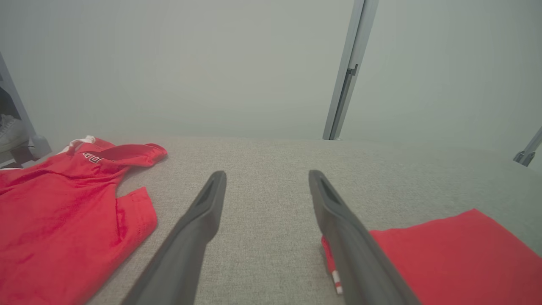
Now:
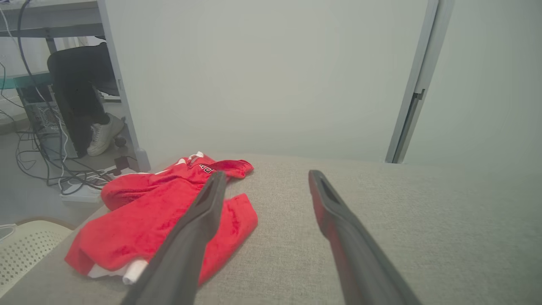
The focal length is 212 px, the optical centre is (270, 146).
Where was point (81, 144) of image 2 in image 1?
out of view
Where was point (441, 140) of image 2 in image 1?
[372, 115]
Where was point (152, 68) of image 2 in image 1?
[39, 30]
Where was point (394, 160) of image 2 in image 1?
[331, 136]
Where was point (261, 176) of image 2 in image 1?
[175, 163]
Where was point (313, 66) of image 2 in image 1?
[246, 34]
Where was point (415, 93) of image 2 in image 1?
[349, 68]
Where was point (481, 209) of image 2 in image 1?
[406, 182]
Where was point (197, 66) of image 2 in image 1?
[101, 27]
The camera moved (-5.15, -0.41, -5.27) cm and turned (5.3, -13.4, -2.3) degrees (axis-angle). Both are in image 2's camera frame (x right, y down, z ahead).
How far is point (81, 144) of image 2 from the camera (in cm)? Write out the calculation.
Same point in image 1: out of view, so can't triangulate
Estimated depth ~ 123.3 cm
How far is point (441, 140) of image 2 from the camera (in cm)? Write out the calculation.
Same point in image 1: (372, 115)
Lens distortion: small
Without the rotation = (372, 115) rotated by (-5.3, 13.4, 2.3) degrees = (442, 137)
Shift in y = 137 - 140 = -3 px, too small to triangulate
Estimated depth ~ 72.3 cm
